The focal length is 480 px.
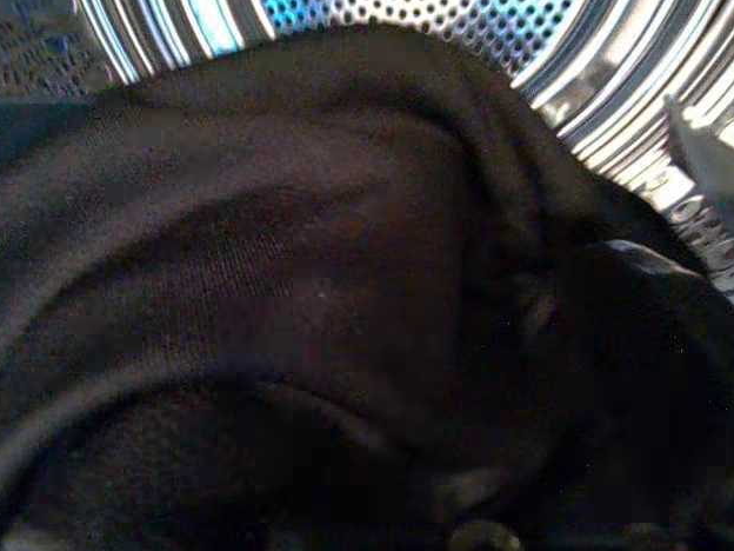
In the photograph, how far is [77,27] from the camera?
1.313ft

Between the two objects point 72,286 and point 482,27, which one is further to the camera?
point 482,27

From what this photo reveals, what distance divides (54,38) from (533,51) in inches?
16.21

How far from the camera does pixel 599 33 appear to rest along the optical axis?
40.8cm

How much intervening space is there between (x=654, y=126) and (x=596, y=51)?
8.3 cm

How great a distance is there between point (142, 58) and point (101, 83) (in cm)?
4.3

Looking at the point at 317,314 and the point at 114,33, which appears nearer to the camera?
the point at 317,314

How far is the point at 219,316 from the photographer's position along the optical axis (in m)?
0.056

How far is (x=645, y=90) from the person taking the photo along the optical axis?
0.396m

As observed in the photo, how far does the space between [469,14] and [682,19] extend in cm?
17.3

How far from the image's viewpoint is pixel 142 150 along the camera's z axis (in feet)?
0.198

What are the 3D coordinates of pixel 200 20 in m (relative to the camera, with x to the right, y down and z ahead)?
(-0.154, -0.235, 0.436)

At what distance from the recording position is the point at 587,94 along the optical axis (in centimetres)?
41.7

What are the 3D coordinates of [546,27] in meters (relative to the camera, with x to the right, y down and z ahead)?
(0.162, -0.223, 0.425)

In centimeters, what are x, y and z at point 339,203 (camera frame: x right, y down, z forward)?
(-0.4, -0.9, 6.2)

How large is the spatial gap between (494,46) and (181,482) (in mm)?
474

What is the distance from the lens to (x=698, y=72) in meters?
0.376

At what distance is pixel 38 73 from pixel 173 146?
0.429 meters

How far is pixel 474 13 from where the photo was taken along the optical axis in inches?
17.32

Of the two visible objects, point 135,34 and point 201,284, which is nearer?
point 201,284

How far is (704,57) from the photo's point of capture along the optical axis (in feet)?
1.230
